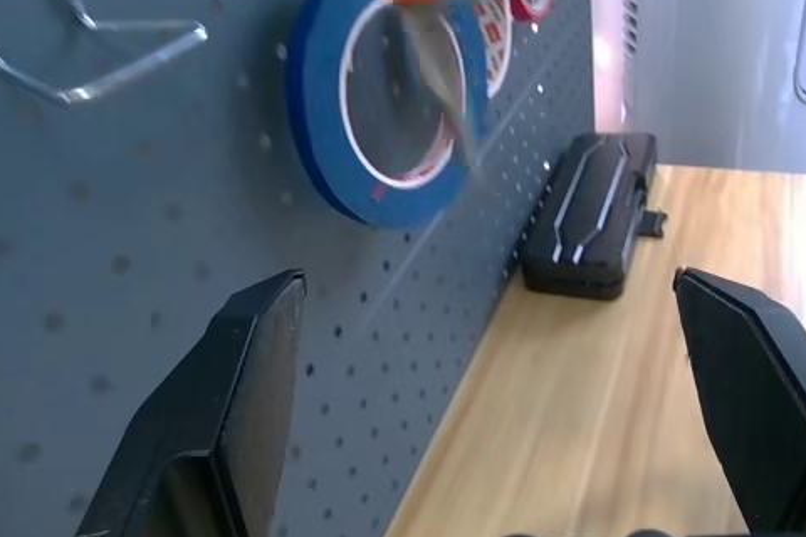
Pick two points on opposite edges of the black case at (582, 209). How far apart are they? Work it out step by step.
Actual size ≈ 9.3 cm
Opposite edges: (543, 198), (639, 225)
Apparent size = √((639 - 543)² + (225 - 198)²) = 100 px
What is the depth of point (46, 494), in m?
0.182
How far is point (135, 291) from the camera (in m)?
0.204
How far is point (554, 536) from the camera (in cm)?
38.2
